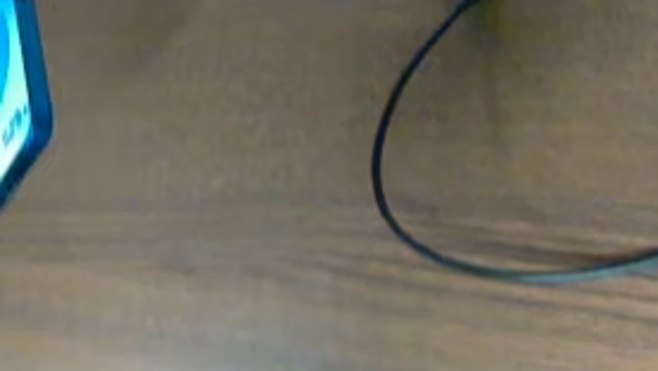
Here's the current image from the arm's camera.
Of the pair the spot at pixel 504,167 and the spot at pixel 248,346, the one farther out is the spot at pixel 248,346.
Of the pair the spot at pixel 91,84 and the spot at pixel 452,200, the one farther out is the spot at pixel 91,84.
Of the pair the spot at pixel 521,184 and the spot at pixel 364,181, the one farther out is the spot at pixel 364,181.
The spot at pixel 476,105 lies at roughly 38 centimeters from the camera.
